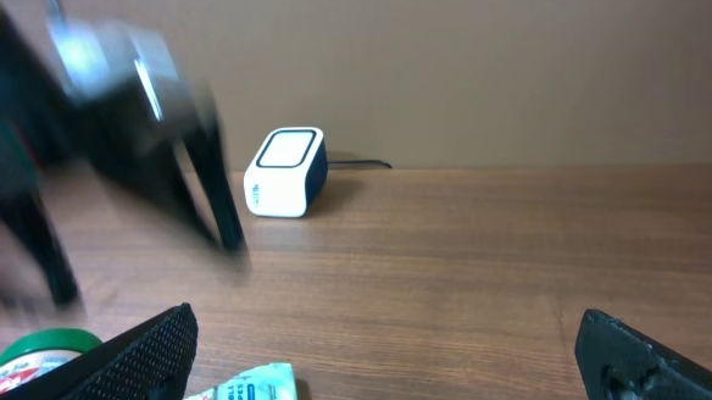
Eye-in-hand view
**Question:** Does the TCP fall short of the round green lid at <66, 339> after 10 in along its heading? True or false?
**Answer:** False.

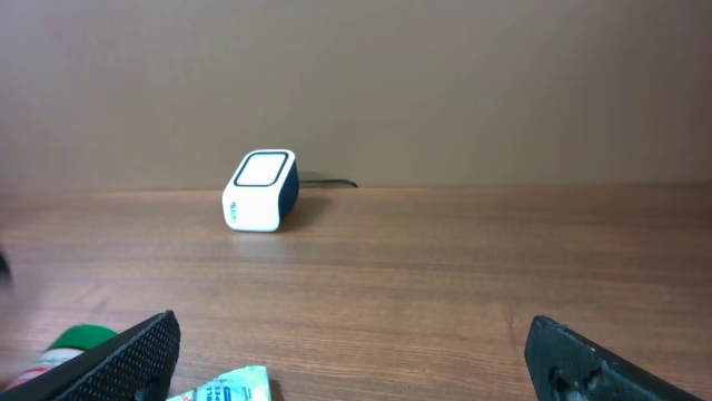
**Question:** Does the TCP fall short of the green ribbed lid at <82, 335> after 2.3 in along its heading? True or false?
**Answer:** True.

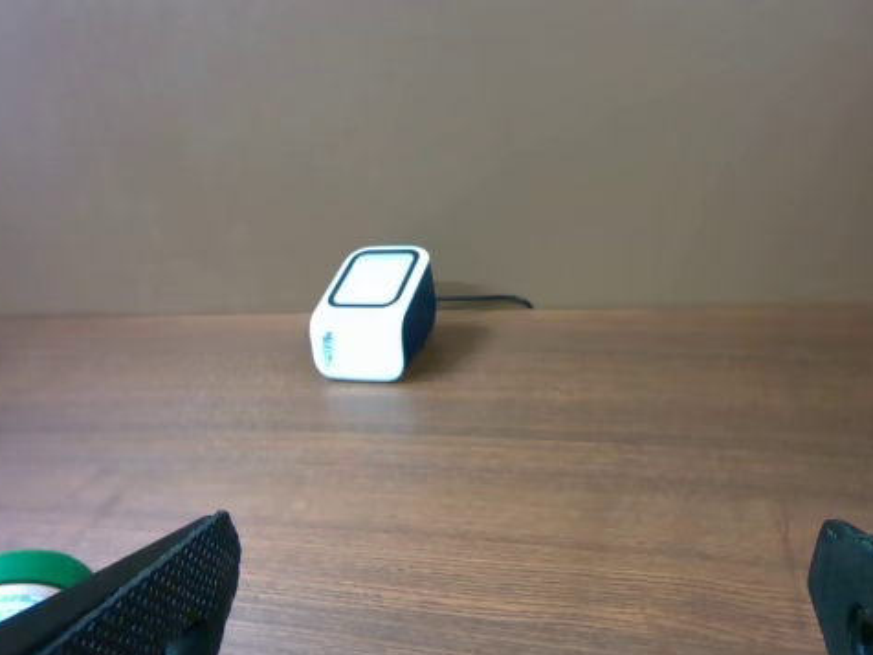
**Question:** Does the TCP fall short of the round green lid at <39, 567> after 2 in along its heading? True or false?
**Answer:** True.

